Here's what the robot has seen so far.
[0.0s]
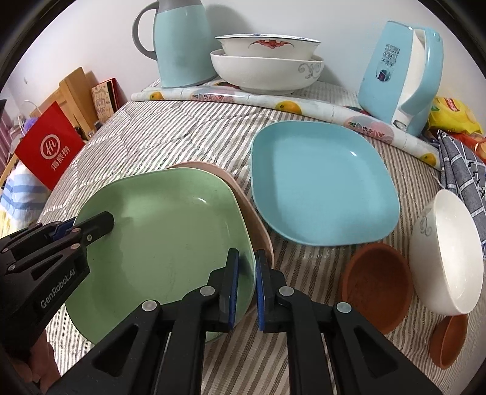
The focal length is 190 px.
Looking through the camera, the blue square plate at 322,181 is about 17.5cm away.
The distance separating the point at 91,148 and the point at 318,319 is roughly 39.6cm.
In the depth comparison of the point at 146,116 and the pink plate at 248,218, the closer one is the pink plate at 248,218.
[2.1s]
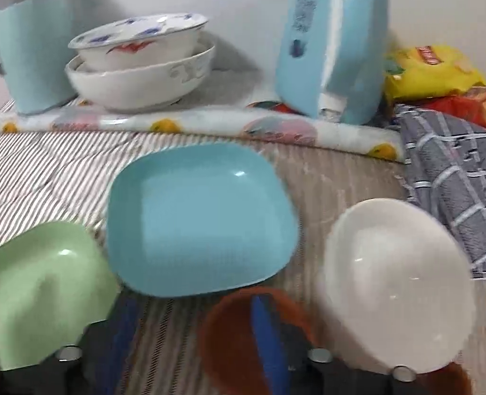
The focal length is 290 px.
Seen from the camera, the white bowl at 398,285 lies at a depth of 19.8cm.
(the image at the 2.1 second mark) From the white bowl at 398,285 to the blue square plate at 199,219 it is 17.2cm.
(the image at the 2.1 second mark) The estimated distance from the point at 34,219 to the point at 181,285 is 17.1cm.
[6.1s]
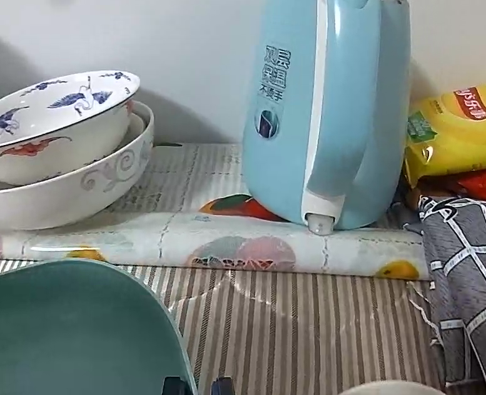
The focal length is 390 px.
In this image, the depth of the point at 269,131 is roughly 29.6cm.
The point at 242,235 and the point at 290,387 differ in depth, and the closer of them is the point at 290,387.
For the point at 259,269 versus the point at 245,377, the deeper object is the point at 259,269.
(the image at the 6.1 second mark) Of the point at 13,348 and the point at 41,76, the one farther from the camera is the point at 41,76.
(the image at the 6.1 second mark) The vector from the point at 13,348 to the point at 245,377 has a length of 15.0cm.
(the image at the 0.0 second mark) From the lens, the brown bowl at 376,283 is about 11.6cm away.
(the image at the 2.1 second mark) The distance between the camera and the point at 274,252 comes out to 21.4cm.
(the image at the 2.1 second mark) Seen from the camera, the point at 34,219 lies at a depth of 23.4cm.
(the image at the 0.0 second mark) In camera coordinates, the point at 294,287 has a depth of 13.2cm.
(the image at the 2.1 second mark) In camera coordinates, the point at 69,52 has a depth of 33.9cm.
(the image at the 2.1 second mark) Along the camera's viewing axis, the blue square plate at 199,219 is 24.0cm out.
